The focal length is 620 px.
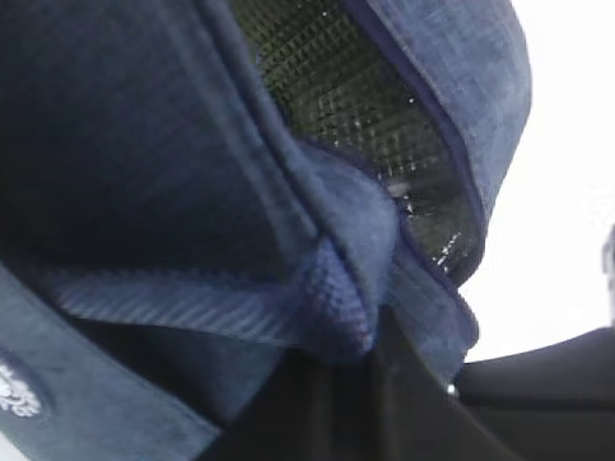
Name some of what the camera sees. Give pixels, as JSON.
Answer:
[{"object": "lunch bag", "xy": [122, 92]}]

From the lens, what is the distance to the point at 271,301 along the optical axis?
9.0 cm

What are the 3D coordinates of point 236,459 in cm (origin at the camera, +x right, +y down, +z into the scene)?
(-0.8, 2.5, 7.3)

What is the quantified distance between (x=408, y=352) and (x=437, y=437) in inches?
0.89

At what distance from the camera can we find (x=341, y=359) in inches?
3.74

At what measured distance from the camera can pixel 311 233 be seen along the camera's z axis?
88mm

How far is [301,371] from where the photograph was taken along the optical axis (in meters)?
0.093

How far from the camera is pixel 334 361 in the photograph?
0.095 metres

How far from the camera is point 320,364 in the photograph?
3.72 inches

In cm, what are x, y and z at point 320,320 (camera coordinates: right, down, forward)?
(0.2, 1.3, 9.0)

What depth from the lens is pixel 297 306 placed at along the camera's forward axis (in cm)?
8.9

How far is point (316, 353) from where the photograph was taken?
9.5cm
